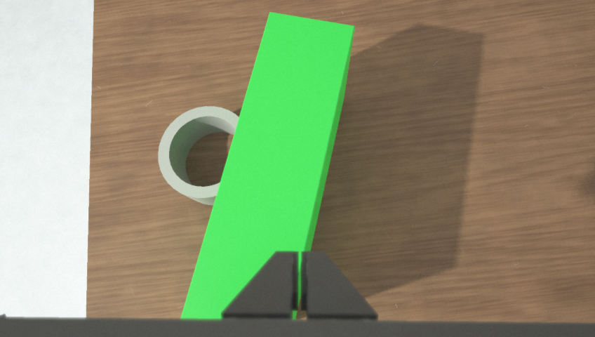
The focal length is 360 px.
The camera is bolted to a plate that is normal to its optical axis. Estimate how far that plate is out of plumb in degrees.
75
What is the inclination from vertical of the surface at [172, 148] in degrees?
1
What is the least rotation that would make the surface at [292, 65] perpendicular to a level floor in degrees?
90
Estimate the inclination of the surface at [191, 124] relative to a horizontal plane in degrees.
89
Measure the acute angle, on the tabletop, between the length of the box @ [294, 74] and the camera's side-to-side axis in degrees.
77
